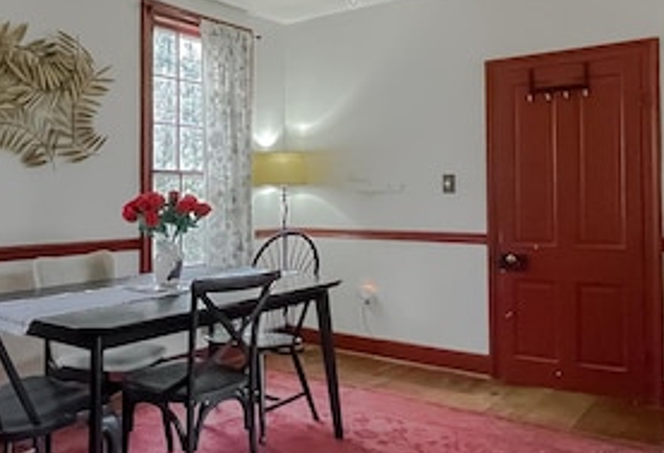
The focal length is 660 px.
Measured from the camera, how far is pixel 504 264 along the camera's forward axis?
14.3ft

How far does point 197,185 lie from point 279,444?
1996 millimetres

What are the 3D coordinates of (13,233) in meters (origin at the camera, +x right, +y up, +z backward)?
(-1.65, -0.04, -3.21)

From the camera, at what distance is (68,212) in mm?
3499

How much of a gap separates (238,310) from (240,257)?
201cm

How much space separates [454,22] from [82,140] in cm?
254

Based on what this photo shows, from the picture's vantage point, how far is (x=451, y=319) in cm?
459

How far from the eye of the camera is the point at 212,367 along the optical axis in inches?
103

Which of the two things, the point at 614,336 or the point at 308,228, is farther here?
the point at 308,228

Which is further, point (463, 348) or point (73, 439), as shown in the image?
point (463, 348)

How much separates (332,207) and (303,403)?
1770 millimetres

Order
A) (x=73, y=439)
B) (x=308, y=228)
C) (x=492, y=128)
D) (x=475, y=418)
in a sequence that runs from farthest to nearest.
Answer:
(x=308, y=228) → (x=492, y=128) → (x=475, y=418) → (x=73, y=439)

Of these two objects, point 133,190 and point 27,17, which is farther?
point 133,190

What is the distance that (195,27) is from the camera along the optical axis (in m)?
4.35

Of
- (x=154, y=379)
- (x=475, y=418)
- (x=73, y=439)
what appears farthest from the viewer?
(x=475, y=418)

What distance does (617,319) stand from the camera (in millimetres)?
4074

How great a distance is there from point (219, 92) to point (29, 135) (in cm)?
147

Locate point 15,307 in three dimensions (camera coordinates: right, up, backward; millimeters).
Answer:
(-1197, -306, -2363)

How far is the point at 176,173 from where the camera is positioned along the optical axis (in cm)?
428

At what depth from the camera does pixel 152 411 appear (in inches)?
140

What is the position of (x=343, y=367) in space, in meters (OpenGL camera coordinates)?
(0.04, -0.93, -4.55)

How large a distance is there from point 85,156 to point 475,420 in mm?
2511

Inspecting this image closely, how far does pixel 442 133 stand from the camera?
4.58 m
